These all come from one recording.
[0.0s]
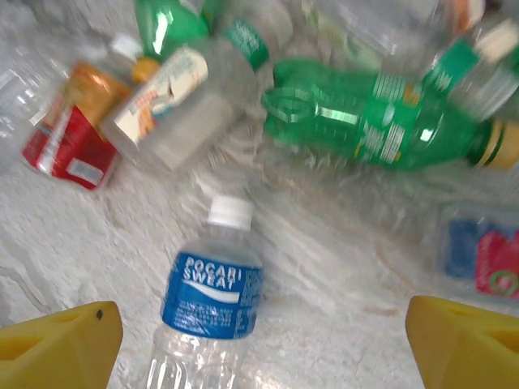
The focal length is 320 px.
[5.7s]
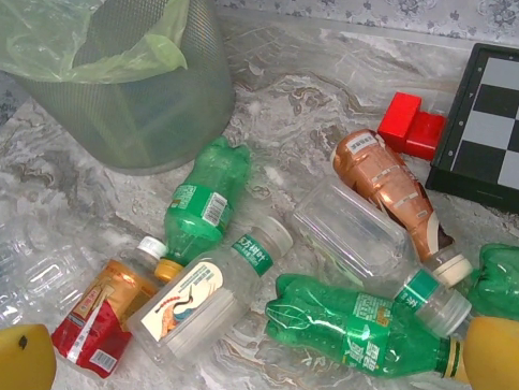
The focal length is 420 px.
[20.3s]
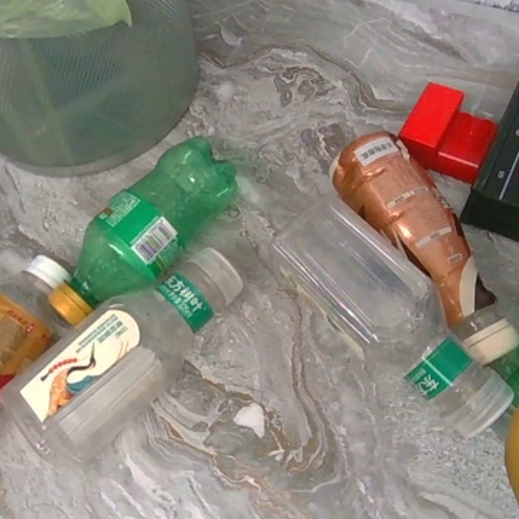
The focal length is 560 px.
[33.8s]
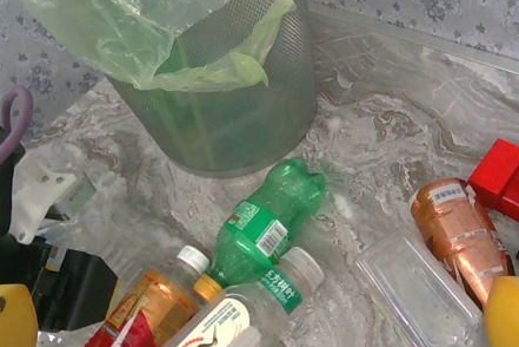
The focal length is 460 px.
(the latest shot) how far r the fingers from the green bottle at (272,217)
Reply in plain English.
From the end effector fingertips to the green bottle at (272,217) it is 33.6 centimetres.
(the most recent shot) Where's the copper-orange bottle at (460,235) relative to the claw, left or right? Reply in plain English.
The lateral correction needed for the copper-orange bottle at (460,235) is to the right.
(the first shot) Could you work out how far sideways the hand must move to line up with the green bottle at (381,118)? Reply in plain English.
With respect to the gripper tips, the lateral displacement of the green bottle at (381,118) is 7.2 centimetres to the right.
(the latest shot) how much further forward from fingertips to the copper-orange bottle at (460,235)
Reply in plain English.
The forward offset of the copper-orange bottle at (460,235) from the gripper's fingertips along the gripper's pointing direction is 22.8 centimetres.
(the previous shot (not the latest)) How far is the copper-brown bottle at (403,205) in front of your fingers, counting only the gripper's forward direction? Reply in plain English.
Moving straight along its axis, the tool tip reaches the level of the copper-brown bottle at (403,205) after 25.8 centimetres.
